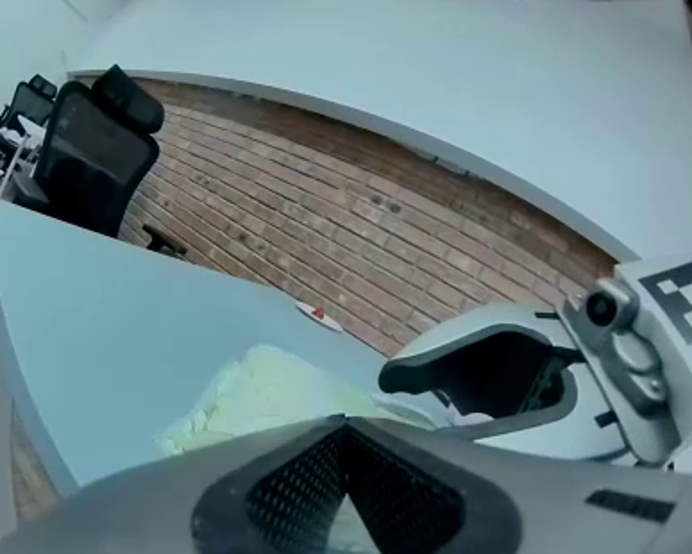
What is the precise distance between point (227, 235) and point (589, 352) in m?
1.109

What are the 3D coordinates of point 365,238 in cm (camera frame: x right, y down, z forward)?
(6.6, -13.0, 90.5)

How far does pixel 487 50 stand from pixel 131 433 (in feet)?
4.483

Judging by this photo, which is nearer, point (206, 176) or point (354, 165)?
point (354, 165)

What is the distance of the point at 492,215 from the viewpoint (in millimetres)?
831

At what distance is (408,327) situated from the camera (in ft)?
2.712

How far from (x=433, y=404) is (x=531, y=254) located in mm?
603

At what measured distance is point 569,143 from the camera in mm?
689

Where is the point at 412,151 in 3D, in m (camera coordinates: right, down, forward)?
(0.242, -0.463, 0.924)

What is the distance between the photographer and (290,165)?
3.340ft

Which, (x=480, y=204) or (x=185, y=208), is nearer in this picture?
(x=480, y=204)

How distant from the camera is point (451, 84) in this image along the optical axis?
2.641 ft

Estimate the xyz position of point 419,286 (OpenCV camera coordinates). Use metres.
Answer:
(0.234, 0.031, 0.843)

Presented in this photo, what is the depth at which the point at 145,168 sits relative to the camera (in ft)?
3.307

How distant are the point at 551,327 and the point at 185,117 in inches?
68.74

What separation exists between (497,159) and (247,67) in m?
1.143

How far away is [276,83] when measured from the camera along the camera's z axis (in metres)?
0.962

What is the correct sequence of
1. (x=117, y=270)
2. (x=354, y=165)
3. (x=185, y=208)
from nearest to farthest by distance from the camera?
(x=117, y=270)
(x=354, y=165)
(x=185, y=208)

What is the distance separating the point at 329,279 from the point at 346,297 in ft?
0.272

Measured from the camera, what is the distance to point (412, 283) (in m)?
0.849

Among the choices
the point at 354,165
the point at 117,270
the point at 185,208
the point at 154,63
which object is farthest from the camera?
the point at 154,63

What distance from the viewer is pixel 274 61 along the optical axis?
0.996 meters

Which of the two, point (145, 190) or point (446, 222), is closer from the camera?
point (446, 222)
